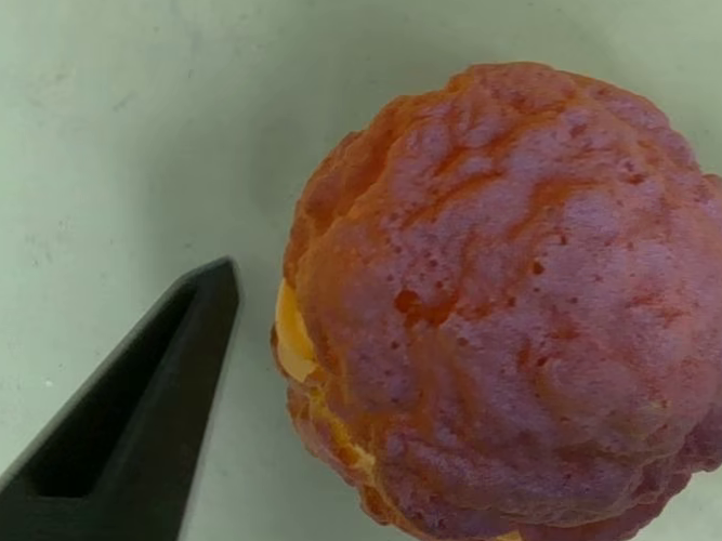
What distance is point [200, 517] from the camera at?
6.0 in.

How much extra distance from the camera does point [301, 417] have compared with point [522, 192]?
1.2 in.

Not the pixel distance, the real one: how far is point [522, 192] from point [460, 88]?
0.7 in.

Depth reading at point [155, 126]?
5.3 in.

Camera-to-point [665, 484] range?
3.2 in.

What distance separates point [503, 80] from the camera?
3.2 in.

